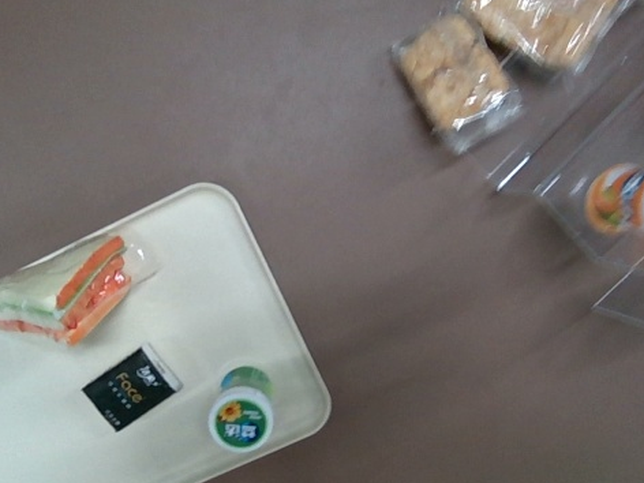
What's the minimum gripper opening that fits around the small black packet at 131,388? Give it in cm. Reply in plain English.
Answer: Measured across, the small black packet at 131,388 comes to 7.1 cm.
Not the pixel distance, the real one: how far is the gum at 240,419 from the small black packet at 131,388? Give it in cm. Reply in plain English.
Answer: Measured in 3D, the distance from the gum at 240,419 to the small black packet at 131,388 is 11.8 cm.
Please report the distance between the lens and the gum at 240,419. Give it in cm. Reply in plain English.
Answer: The gum at 240,419 sits 44.2 cm from the camera.
